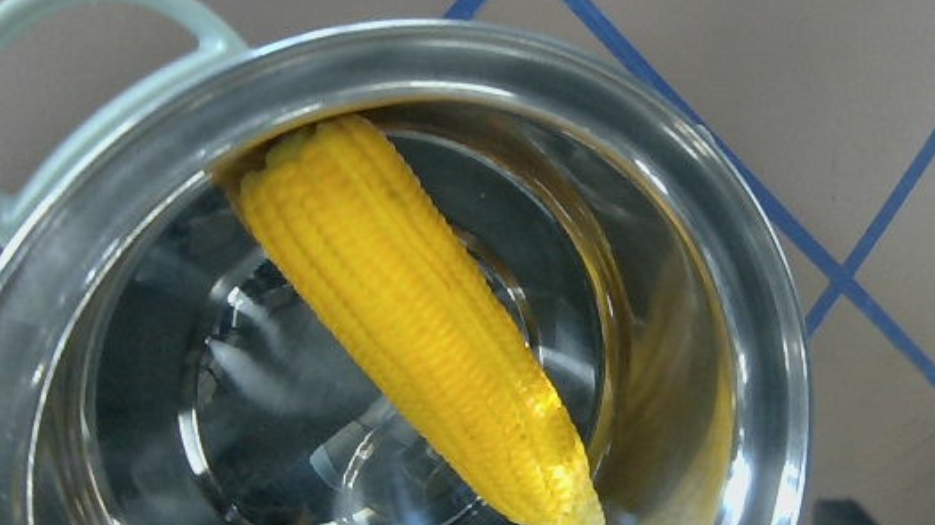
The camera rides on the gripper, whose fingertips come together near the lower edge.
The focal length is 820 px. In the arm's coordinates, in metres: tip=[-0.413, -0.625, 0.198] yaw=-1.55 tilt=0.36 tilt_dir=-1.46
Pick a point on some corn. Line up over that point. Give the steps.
Corn: at (335, 207)
Going straight down, the gripper lands at: (409, 386)
Gap right in the picture: about -0.023 m
Gap up in the picture: about 0.057 m
Picture right, in the arm's axes = (cos(yaw), sin(yaw)) = (cos(-1.55), sin(-1.55)) = (0.021, -1.000)
Picture up, in the arm's axes = (-sin(yaw), cos(yaw)) = (1.000, 0.021)
Move = gap right * picture right + gap up * picture up = -0.023 * (0.021, -1.000) + 0.057 * (1.000, 0.021) = (0.057, 0.024) m
Goal = tip + move = (-0.413, -0.625) + (0.057, 0.024) = (-0.356, -0.601) m
Distance to move = sqrt(0.057^2 + 0.024^2) = 0.062 m
Lined up already (within 0.02 m)? 0.062 >= 0.02, so no
